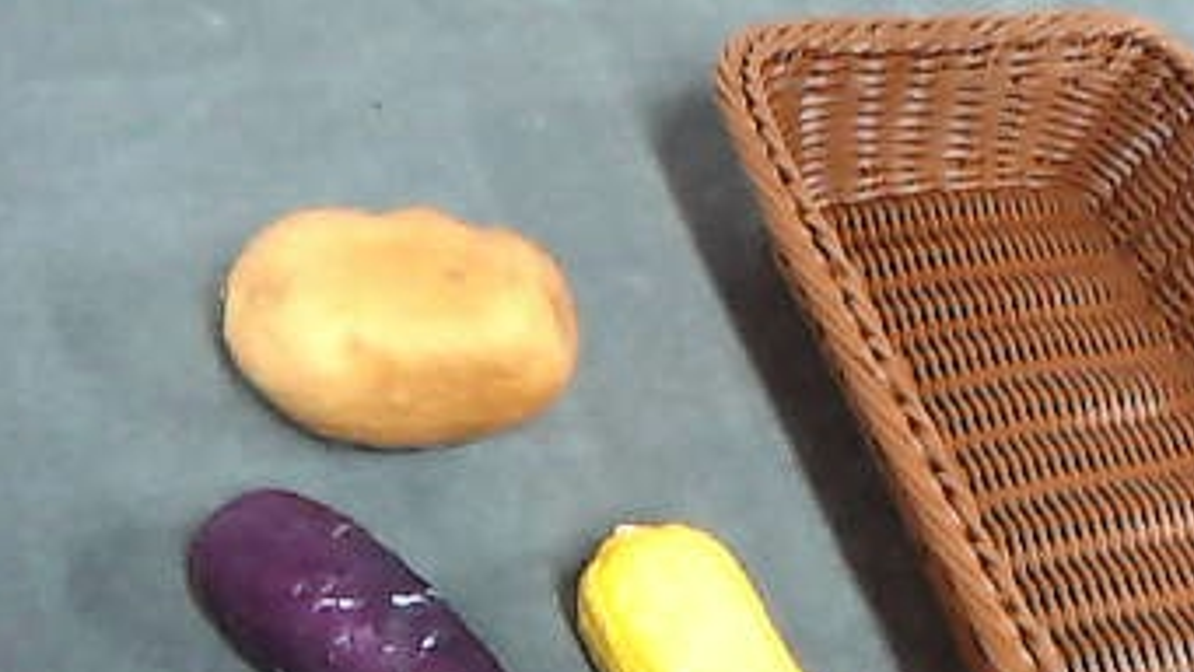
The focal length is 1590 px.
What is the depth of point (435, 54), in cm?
53.6
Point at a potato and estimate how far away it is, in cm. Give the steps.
Location: (414, 323)
Edges: (225, 327), (575, 327)
Size in pixels = 575 - 225 = 350 px
Real size ≈ 9.0 cm
Depth = focal length * real size / size in pixels = 1590 * 9.0 / 350 = 40.9 cm
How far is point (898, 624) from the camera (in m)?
0.458
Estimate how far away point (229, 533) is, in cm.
37.1
